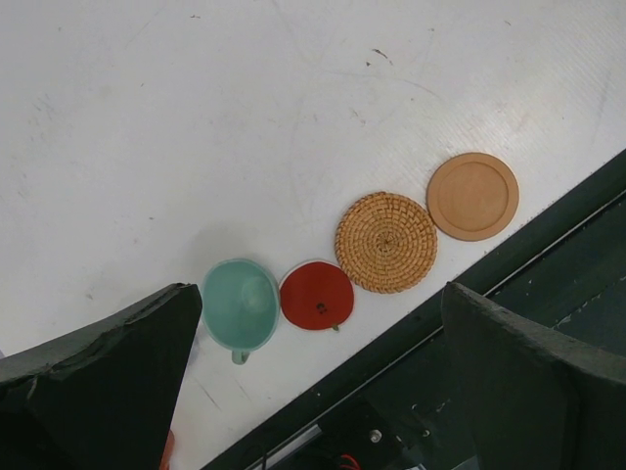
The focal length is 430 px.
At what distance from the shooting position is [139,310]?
0.112 metres

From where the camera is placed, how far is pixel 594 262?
1.369 feet

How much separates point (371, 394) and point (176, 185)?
32.9 cm

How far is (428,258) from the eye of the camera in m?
0.443

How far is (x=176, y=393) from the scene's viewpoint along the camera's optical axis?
0.131 meters

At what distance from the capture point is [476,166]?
0.427m

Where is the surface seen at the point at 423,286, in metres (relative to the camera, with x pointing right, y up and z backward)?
(0.118, -0.055, -0.451)

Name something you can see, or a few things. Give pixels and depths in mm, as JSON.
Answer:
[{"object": "woven coaster", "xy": [387, 243], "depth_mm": 452}, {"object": "mint cup", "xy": [240, 305], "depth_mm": 482}, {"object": "red coaster", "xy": [318, 296], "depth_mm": 474}, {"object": "tan coaster", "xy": [473, 196], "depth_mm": 429}]

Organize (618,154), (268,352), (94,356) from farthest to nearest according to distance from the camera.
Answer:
(268,352), (618,154), (94,356)

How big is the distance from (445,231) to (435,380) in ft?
0.534

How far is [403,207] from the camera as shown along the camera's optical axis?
44.5 cm

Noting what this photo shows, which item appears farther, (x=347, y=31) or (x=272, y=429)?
(x=272, y=429)

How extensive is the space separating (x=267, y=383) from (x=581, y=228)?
0.379m

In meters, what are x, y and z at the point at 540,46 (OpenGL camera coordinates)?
(0.225, 0.186, -0.413)

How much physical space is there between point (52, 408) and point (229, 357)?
45.1cm

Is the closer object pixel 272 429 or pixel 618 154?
pixel 618 154

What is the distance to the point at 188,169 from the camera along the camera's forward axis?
1.635 feet

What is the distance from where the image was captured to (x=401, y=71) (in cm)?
44.2
